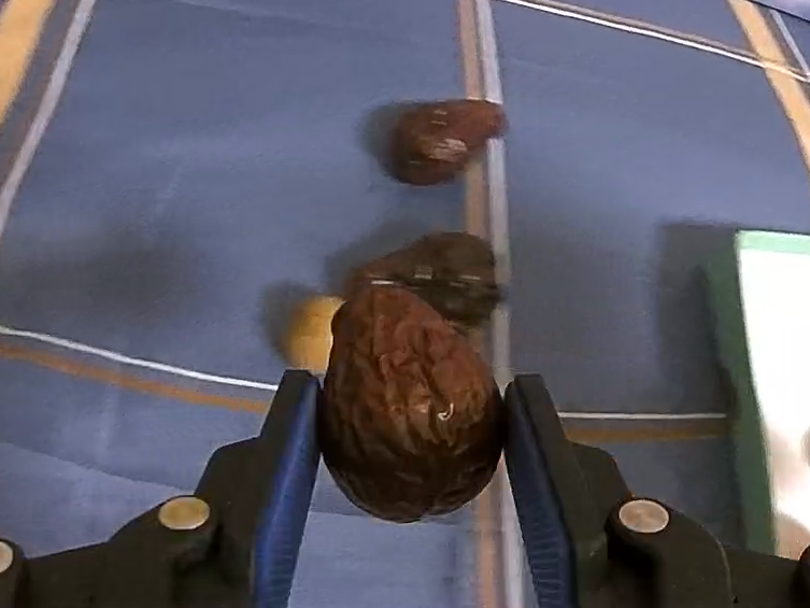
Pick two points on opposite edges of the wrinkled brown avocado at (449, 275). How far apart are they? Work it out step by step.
True size: about 4.4 cm
Edge pixels: (382, 256), (502, 291)
Size in the image = sqrt((502 - 382)^2 + (291 - 256)^2) = 125 px
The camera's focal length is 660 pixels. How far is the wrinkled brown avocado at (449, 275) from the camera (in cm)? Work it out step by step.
Depth = focal length * true size / size in the image = 660 * 4.4 / 125 = 23.2 cm
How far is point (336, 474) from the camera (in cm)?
10.9
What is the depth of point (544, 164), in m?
0.295
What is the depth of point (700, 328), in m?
0.267
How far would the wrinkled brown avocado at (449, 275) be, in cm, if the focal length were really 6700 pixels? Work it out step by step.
Depth = focal length * true size / size in the image = 6700 * 4.4 / 125 = 235.8 cm
